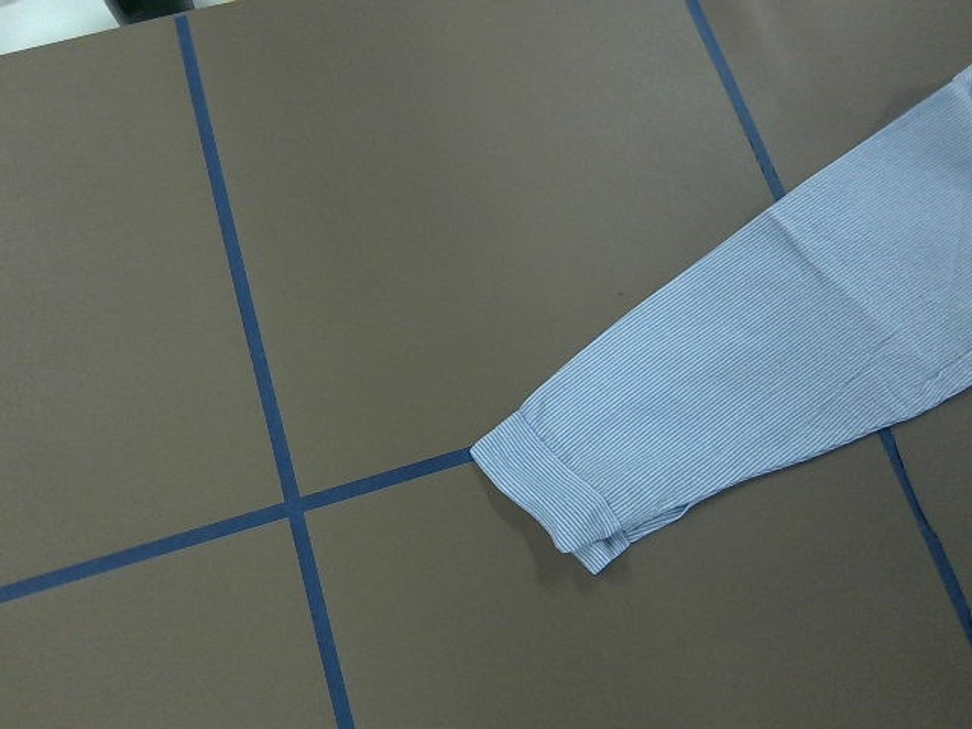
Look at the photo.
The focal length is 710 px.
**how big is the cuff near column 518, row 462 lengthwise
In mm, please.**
Approx. 113 mm

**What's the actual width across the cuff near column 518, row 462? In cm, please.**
Approx. 3.8 cm

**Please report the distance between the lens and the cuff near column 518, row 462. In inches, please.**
Approx. 18.5 in

